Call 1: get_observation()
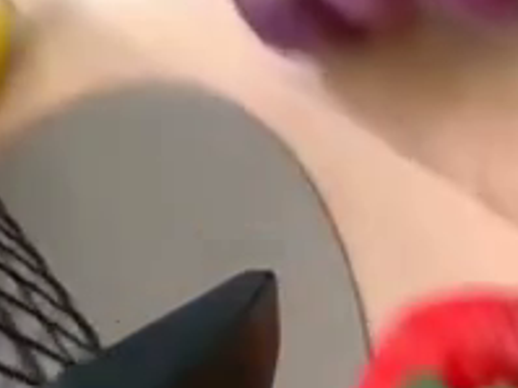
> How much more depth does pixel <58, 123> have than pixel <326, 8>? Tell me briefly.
Depth difference is 14.4 centimeters.
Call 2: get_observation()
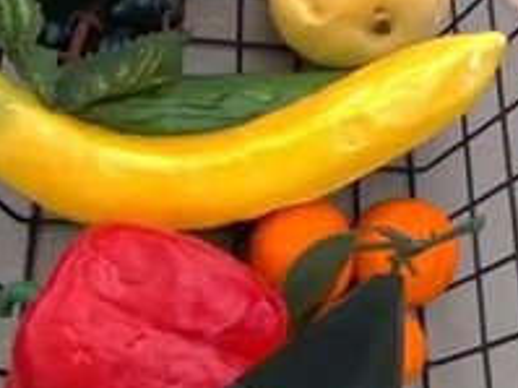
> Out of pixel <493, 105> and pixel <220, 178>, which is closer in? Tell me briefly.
That's pixel <220, 178>.
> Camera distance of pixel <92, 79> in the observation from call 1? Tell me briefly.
Its depth is about 42.7 centimeters.
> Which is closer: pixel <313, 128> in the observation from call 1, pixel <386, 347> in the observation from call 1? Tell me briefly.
Closer: pixel <386, 347> in the observation from call 1
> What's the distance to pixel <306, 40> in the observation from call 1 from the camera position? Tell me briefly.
29.3 centimeters or so.
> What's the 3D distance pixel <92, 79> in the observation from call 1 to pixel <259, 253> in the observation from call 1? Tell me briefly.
Roughly 16.6 centimeters in a straight line.
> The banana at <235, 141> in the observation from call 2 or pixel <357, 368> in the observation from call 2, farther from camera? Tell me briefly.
Probably the banana at <235, 141> in the observation from call 2.
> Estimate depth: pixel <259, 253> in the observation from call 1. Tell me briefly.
Somewhere near 30.1 centimeters.
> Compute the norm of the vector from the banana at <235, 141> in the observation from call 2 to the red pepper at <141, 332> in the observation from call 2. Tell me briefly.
Roughly 6.7 centimeters in a straight line.
